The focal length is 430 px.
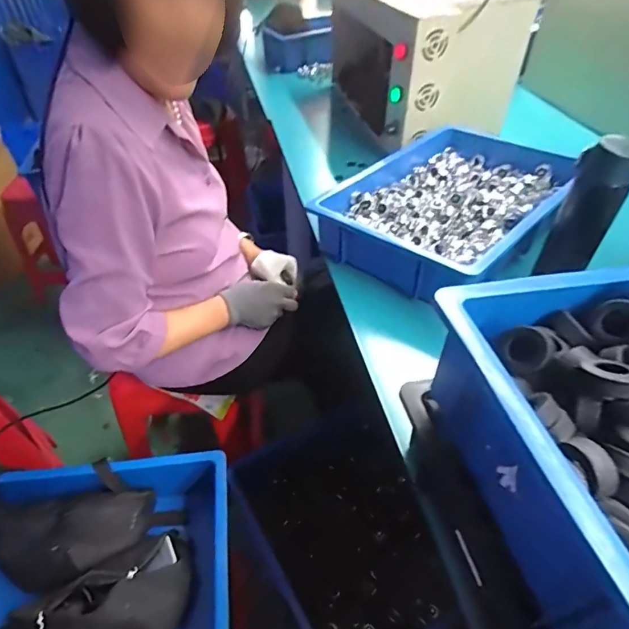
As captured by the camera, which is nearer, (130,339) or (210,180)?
(130,339)

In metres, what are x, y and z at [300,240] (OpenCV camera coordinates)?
(-0.059, -0.259, 1.596)

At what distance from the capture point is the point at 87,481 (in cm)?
61.4

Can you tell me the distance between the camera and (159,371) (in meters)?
0.710

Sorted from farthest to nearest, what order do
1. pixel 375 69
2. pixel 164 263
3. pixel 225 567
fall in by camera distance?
1. pixel 375 69
2. pixel 164 263
3. pixel 225 567

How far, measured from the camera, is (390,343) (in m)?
0.890

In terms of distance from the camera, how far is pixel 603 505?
0.890ft

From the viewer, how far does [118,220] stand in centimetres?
55.7

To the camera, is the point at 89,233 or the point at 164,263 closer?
the point at 89,233

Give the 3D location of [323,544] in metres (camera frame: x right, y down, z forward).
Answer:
(0.020, 0.539, 0.950)

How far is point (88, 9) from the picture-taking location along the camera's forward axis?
0.625 metres

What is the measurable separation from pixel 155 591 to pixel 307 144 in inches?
58.49

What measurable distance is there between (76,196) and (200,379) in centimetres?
37.8

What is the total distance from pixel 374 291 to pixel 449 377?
1.491 feet

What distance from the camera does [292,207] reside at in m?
1.607

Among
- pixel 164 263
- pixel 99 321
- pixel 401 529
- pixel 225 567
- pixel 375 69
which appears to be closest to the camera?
pixel 225 567

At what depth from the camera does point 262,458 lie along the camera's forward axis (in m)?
1.015

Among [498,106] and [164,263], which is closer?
[164,263]

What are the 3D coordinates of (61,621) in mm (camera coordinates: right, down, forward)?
(-341, 413, 496)

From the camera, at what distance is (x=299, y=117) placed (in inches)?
64.95

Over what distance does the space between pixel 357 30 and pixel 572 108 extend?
65.8 centimetres

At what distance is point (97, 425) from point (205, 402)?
27.37 inches

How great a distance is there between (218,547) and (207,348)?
341mm
